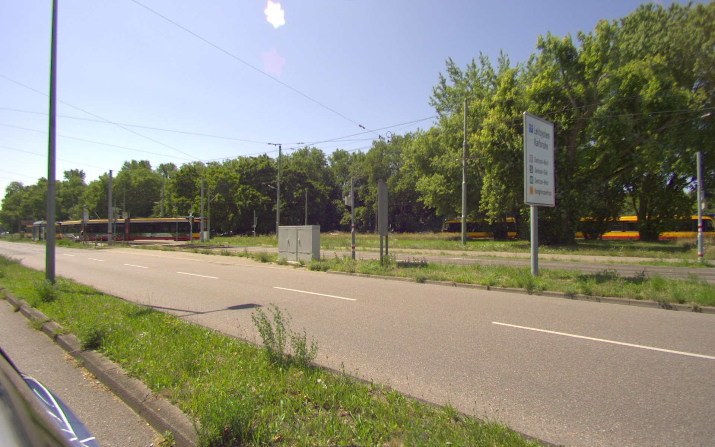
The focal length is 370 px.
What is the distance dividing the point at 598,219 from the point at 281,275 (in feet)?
131

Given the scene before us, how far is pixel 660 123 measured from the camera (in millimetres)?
24307

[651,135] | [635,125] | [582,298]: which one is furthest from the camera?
[635,125]

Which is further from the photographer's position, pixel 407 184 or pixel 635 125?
pixel 407 184

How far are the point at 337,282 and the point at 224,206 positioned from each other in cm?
7310

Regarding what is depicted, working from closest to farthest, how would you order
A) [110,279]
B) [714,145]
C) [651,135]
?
[110,279]
[651,135]
[714,145]

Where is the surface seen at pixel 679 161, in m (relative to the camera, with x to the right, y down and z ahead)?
(23.09, -4.14, 26.17)

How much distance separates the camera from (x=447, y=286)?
33.9ft

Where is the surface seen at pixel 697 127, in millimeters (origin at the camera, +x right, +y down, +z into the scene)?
(21261, -5638, 22865)

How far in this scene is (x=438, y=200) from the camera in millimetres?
37201

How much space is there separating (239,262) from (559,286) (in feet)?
49.4

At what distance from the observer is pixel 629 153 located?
78.7 feet

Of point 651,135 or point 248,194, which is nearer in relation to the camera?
point 651,135

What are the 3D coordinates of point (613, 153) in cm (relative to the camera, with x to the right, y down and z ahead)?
(1592, -407, 2263)

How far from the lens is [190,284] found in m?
10.6

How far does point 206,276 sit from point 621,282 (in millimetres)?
12028

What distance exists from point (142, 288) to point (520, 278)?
9939mm

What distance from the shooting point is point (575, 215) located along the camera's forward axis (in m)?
24.7

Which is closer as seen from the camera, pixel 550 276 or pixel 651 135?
pixel 550 276

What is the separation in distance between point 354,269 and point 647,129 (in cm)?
2240

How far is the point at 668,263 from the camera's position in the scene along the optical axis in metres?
14.8

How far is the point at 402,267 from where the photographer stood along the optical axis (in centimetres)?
1286

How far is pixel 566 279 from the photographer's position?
32.5 ft
